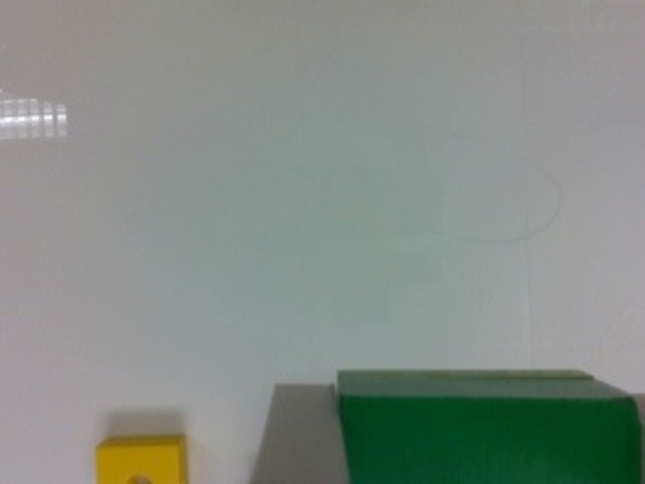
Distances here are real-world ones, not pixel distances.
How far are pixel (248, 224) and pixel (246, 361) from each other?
8.5 cm
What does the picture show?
A yellow block with a hole and a larger green block-like object sit at the bottom edge of a plain, pale, glossy surface.
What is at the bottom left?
A yellow block with a hole
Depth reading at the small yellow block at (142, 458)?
37.1 cm
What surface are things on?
A glossy, whitish surface
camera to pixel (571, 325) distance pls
38.2 cm
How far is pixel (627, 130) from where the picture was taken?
37.9 cm
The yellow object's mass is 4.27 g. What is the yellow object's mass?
The yellow object's mass is 4.27 g.
